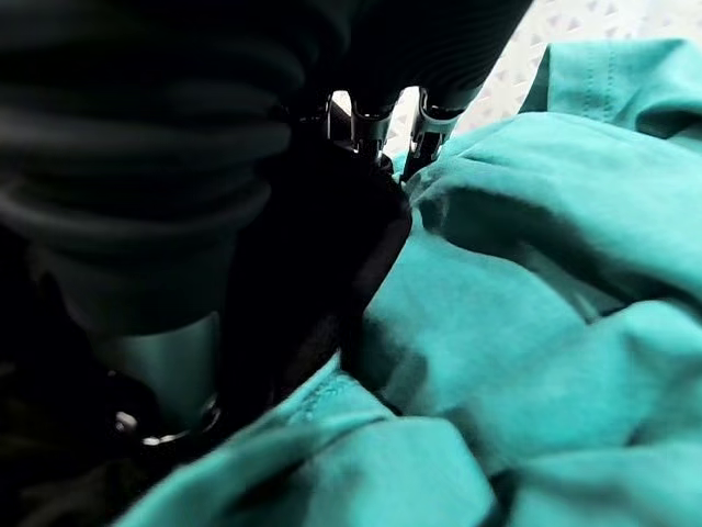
What's the depth to the spot at pixel (488,499)? Round it. Roughly 0.07 m.
how far away is the spot at pixel (293,469) from the camera in this shot
Round it. That's 0.08 m.
Identify the one closer to the camera: the spot at pixel (565,389) or the spot at pixel (599,165). That would be the spot at pixel (565,389).
The spot at pixel (687,318) — depth? Round it. 0.08 m.
What's the depth to the spot at pixel (204,504)? Round it. Roughly 0.07 m from the viewpoint.
How far is the spot at pixel (485,60) from me, looking through this camera? Round it. Depth: 0.08 m.
